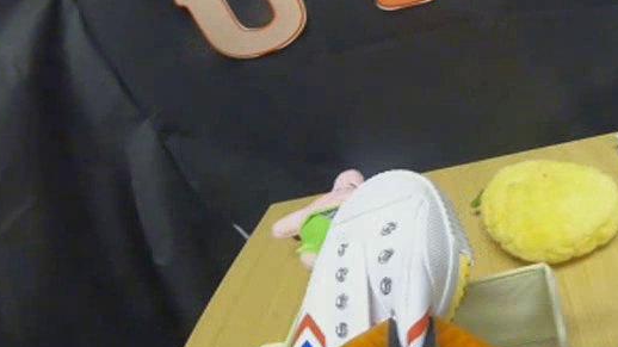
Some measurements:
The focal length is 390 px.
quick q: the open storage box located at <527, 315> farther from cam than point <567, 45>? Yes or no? no
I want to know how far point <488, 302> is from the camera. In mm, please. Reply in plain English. Point <488, 302> lies at roughly 238 mm from the camera.
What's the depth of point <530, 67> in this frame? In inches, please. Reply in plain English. The estimated depth of point <530, 67> from the camera is 25.3 in.
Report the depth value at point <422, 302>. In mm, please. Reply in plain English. Measured from the camera, point <422, 302> is 134 mm away.
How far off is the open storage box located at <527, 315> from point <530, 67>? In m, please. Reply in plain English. Going straight from point <530, 67> to the open storage box located at <527, 315> covers 0.609 m.
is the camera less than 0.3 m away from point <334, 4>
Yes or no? no
